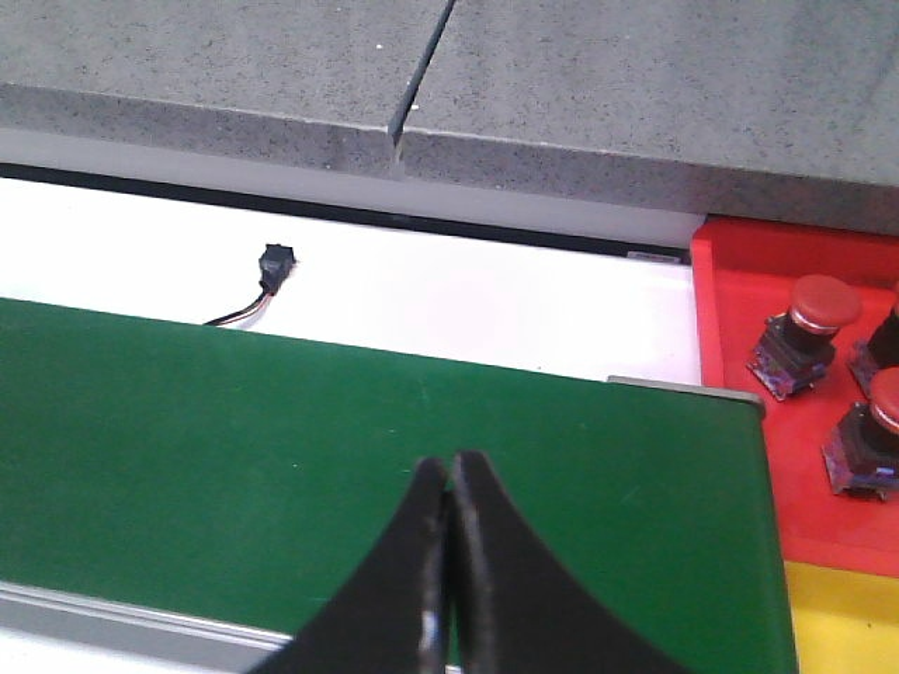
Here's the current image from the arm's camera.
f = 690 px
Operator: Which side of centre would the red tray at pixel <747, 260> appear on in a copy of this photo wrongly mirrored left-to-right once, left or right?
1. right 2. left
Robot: 2
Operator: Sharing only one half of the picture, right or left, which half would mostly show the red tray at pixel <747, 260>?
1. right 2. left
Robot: 1
